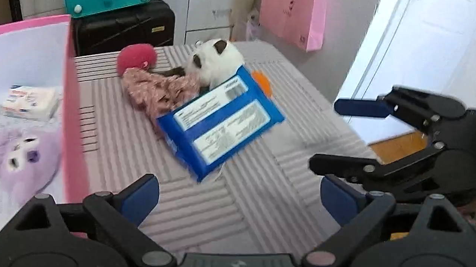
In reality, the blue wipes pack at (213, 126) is 7.4 cm wide.
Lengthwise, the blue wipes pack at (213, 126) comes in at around 12.6 cm.
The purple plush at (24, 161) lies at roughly 20.8 cm from the camera.
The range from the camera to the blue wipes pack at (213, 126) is 30.7 cm.
